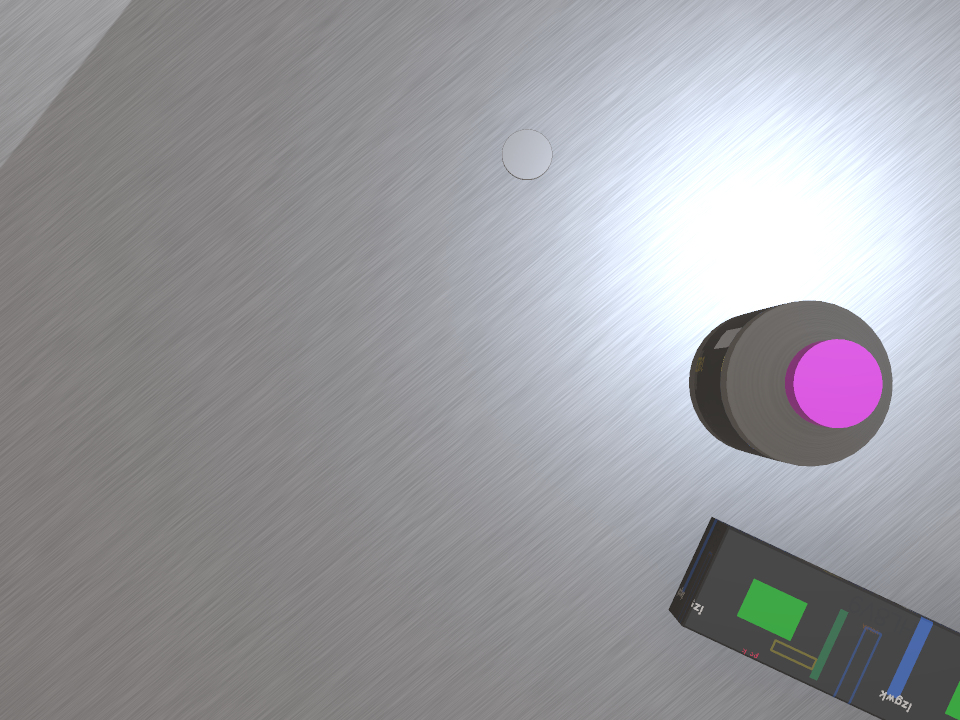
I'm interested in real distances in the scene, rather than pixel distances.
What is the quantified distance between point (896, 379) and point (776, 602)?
11.5 centimetres

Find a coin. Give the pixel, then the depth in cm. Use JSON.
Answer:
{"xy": [527, 154], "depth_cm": 57.7}

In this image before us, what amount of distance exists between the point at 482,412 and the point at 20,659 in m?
0.226

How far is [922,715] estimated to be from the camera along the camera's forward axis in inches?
21.10

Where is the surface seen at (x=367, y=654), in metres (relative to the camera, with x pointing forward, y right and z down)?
(0.576, -0.048, 0.127)

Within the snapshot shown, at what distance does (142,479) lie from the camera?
577 mm

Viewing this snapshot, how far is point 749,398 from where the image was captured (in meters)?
0.481

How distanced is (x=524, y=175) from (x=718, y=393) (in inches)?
5.35

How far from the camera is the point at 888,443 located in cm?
57.8

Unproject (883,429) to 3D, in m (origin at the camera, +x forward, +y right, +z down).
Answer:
(0.578, 0.174, 0.030)

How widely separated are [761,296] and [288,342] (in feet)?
0.674

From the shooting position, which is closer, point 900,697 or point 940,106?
point 900,697

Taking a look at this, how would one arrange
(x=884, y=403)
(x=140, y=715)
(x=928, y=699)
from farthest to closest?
(x=140, y=715) > (x=928, y=699) > (x=884, y=403)

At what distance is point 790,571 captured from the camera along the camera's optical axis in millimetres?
537

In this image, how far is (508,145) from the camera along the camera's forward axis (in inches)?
22.73

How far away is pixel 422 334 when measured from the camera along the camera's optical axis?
1.897ft

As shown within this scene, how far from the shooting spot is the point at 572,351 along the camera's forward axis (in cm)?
57.8
